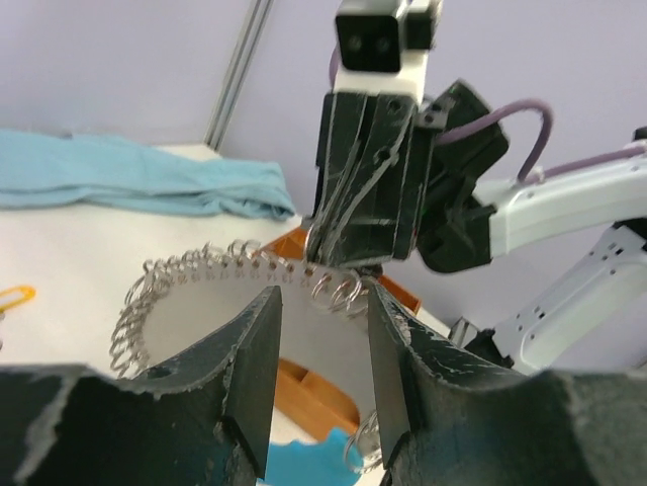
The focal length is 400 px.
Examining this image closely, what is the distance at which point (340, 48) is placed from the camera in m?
0.250

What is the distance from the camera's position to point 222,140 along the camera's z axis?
0.996 metres

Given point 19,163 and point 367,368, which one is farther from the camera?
point 19,163

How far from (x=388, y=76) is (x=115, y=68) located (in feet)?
2.061

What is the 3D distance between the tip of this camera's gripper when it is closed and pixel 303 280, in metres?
0.032

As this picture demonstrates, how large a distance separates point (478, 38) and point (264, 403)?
76.7 centimetres

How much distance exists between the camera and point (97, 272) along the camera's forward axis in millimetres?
489

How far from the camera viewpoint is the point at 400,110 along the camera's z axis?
227 millimetres

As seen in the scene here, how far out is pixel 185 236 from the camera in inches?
24.70

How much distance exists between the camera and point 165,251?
0.579m

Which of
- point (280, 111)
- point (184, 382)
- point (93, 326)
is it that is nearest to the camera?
point (184, 382)

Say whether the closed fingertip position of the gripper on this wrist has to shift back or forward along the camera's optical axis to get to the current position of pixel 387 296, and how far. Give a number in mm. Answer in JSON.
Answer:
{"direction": "back", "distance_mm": 19}

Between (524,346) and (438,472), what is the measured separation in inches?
17.83

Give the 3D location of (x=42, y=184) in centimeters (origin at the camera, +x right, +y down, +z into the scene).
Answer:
(-39.8, -8.0, 54.1)

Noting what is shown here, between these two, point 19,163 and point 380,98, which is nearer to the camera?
point 380,98

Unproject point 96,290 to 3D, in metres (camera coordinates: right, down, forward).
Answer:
(-0.278, 0.057, 0.467)

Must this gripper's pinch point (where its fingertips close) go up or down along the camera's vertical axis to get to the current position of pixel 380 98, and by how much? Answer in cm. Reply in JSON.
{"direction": "up", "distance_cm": 10.4}

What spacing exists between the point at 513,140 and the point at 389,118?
1.841 ft

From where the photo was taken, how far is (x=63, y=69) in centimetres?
61.5

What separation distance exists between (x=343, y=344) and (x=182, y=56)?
0.787 meters

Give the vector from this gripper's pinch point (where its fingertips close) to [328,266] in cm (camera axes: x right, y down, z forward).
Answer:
(0.2, -0.8, 3.3)

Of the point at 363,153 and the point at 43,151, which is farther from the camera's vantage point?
the point at 43,151

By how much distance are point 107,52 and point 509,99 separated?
2.281 ft

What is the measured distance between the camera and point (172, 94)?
32.19 inches

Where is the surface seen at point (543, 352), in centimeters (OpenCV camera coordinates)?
(24.8, 12.8, 45.3)

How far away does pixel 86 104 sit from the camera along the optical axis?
0.680 metres

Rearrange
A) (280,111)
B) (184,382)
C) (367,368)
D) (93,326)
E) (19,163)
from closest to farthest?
1. (184,382)
2. (367,368)
3. (93,326)
4. (19,163)
5. (280,111)
